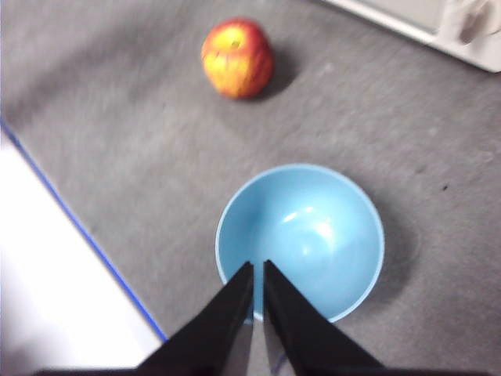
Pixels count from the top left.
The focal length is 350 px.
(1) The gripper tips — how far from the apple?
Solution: 10.2 inches
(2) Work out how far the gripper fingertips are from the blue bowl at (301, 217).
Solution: 7.5 inches
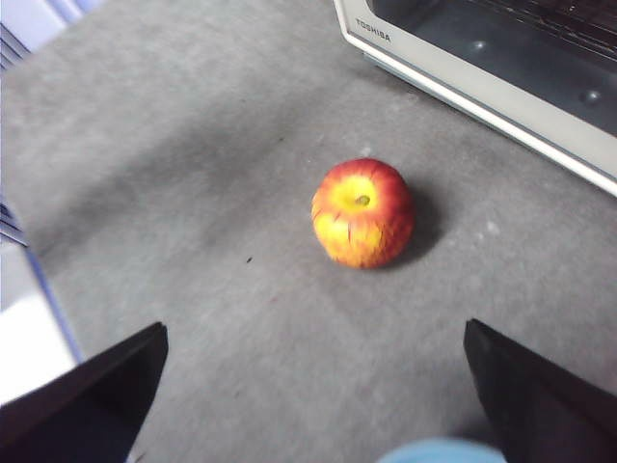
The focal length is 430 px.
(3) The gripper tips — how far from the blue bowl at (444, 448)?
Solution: 5.2 inches
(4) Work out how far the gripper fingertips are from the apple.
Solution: 6.5 inches
